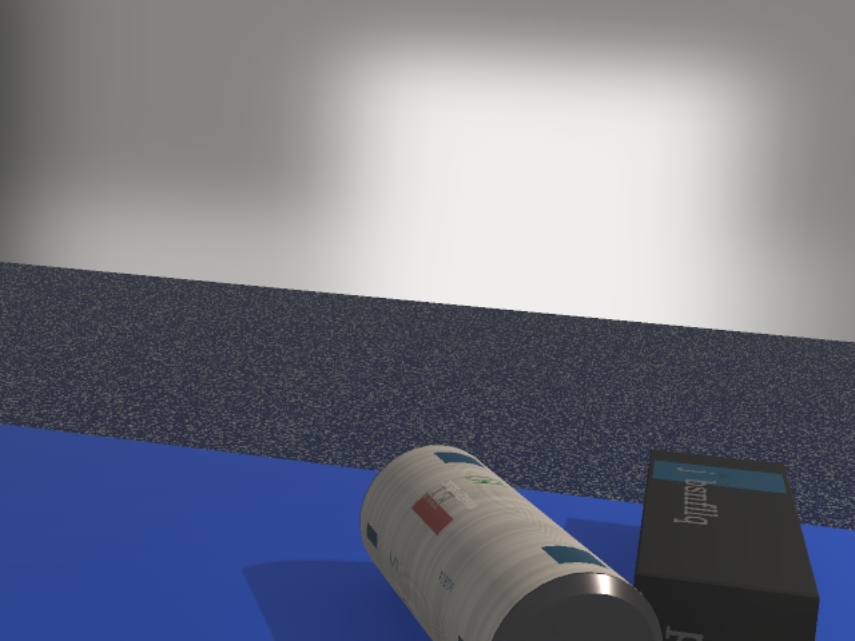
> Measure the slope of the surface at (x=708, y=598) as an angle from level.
90°
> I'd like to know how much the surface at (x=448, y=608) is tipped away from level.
79°
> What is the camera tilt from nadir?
80°
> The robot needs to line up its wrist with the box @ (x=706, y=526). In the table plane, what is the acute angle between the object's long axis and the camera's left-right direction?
78°
